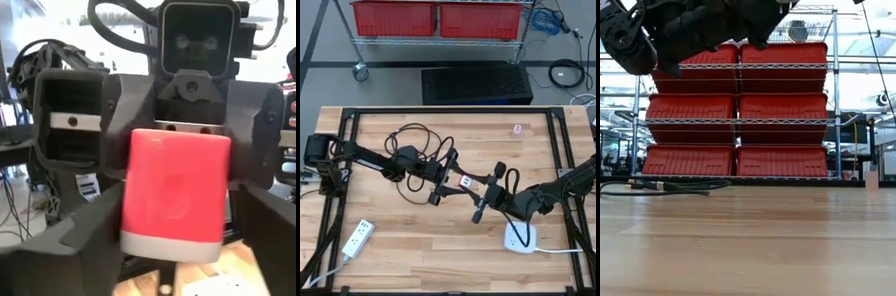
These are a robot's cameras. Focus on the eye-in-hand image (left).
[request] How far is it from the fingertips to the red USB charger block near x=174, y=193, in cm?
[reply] The red USB charger block near x=174, y=193 is 2.5 centimeters away.
